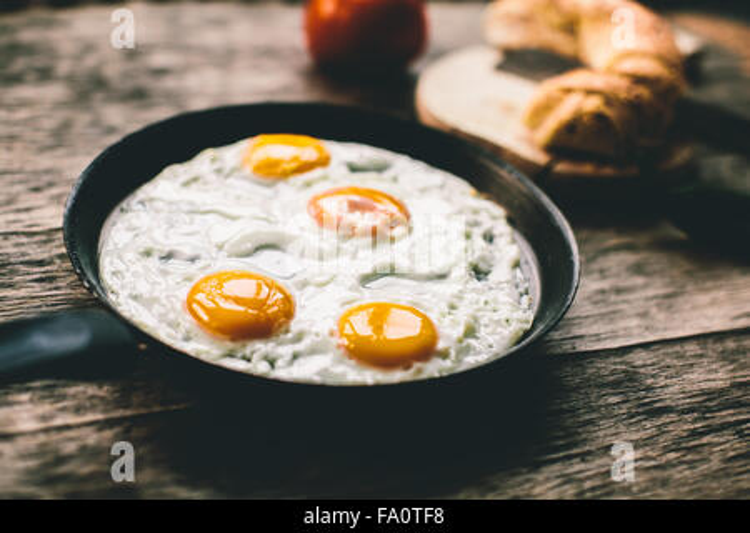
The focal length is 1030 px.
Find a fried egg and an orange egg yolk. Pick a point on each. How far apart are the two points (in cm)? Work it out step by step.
Fried egg: pixel (317, 264), depth ≈ 44.5 cm
Orange egg yolk: pixel (240, 305), depth ≈ 40.9 cm
Gap across the image ≈ 3.3 cm
Depth gap = 44.5 − 40.9 = 3.6 cm
Distance = √(gap across the image² + depth gap²) = √(3.3² + 3.6²) = 4.9 cm
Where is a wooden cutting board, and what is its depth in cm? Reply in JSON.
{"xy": [499, 112], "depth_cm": 59.5}
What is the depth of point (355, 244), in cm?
46.0
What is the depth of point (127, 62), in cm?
63.3
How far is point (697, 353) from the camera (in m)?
0.468
